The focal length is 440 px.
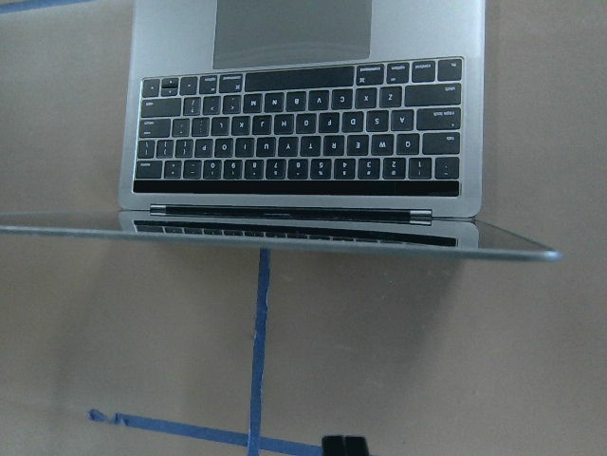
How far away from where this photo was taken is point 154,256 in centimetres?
39.1

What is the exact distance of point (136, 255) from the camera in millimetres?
396

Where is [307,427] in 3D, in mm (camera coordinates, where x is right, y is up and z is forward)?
(2, -157, 342)

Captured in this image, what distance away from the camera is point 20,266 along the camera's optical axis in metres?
0.429

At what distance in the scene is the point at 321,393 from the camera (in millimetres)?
341

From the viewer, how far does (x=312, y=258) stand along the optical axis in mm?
352

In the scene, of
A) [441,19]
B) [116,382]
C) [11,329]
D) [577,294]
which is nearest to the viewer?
[577,294]

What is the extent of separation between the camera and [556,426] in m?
0.298

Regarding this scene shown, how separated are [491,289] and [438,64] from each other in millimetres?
172

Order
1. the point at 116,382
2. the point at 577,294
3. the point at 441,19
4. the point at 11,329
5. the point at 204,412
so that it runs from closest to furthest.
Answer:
the point at 577,294 < the point at 441,19 < the point at 204,412 < the point at 116,382 < the point at 11,329

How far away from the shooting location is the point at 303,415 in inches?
13.51

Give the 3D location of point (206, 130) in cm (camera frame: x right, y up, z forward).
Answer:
(-8.5, 8.3, 37.8)

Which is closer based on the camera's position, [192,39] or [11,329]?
[192,39]

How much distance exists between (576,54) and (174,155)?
1.058 ft

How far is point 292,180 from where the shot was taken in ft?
1.159

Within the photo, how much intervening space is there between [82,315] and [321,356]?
228 millimetres

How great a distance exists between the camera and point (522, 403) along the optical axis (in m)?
0.304

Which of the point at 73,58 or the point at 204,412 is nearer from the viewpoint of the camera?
the point at 204,412

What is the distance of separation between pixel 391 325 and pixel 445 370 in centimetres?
4.9

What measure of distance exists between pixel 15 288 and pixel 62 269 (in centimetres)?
5.8

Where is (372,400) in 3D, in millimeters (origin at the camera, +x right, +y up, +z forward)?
(51, -131, 331)

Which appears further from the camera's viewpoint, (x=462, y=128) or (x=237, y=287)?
(x=237, y=287)

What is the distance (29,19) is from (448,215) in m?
0.461
